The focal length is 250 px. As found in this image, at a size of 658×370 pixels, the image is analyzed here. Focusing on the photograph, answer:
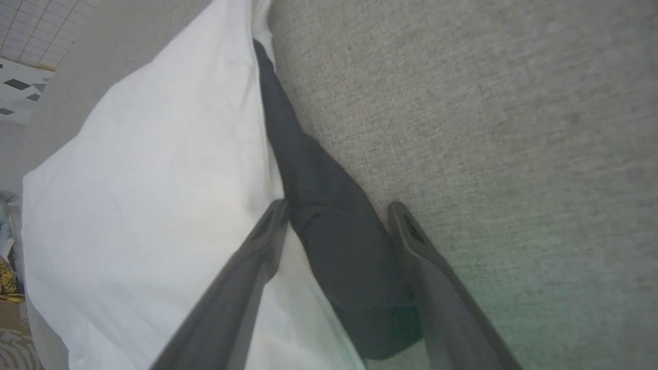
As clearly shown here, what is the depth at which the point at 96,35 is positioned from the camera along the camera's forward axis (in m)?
0.215

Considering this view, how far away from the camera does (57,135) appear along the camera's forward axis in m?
0.242

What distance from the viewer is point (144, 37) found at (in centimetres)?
17.0

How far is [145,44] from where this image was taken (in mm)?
168
